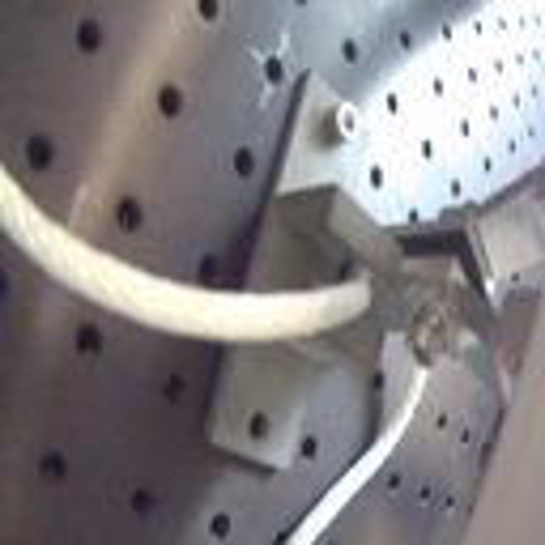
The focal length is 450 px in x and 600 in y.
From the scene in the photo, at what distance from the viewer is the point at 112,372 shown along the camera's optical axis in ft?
0.33

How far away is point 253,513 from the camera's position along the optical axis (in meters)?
0.13

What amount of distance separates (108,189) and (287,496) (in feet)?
0.28

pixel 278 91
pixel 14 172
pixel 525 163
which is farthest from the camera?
pixel 525 163

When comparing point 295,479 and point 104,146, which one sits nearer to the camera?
point 104,146

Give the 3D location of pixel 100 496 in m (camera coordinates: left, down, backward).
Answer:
(0.043, 0.041, -0.099)

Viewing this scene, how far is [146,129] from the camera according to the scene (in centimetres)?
10.5

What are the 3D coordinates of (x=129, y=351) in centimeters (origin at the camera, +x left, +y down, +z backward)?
(3.5, 1.4, -10.4)

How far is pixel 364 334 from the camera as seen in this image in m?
0.11

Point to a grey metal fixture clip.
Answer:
[304,236]

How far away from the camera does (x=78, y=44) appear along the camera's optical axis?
4.16 inches

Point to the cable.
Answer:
(151,278)

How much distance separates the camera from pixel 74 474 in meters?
0.10

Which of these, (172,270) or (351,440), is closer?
(172,270)

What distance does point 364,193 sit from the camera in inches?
5.94

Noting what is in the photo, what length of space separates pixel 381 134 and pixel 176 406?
10.1 cm

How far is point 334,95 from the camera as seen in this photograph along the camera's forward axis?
13.7cm

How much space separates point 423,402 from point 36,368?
5.69 inches

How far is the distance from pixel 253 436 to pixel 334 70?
0.300ft
